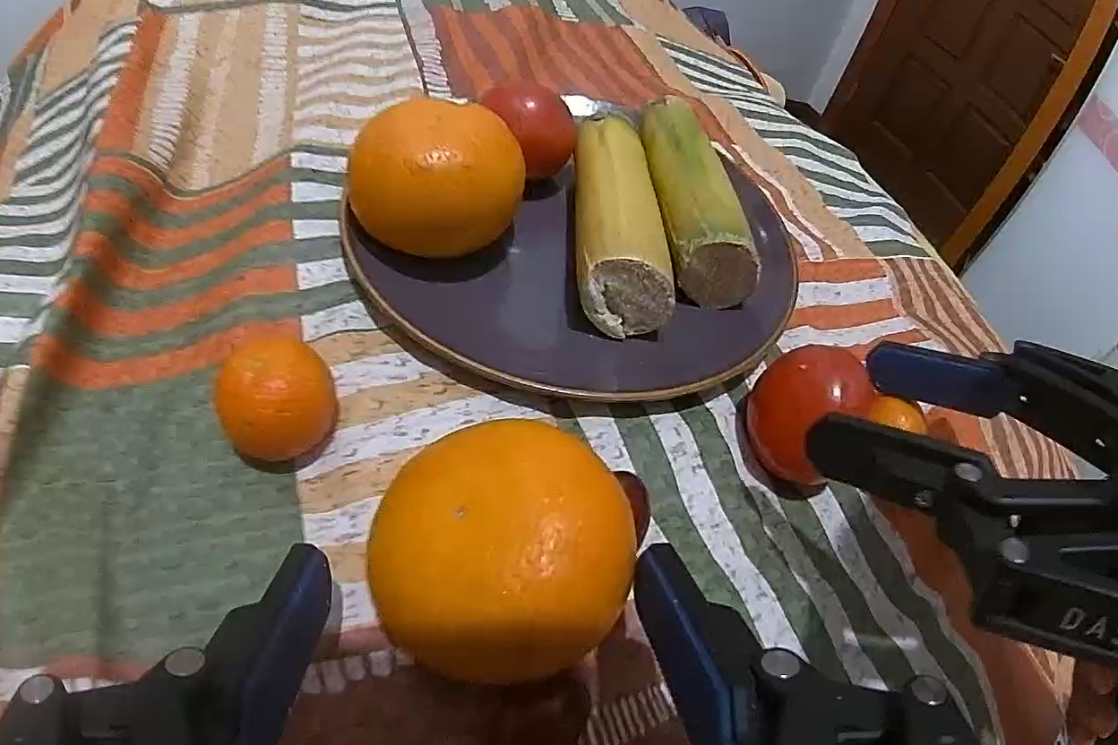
**Question:** Starting from the middle of the photo, should the arm slide left or right to touch the tomato at (814, 381)?
**Answer:** right

**Question:** Pushing it toward the image centre, which direction does the tomato at (814, 381) go: right or left?
**Answer:** left

**Question:** Does a band rising from the image's bottom edge touch the tomato at (814, 381) before it touches the orange at (501, 538)?
**Answer:** no

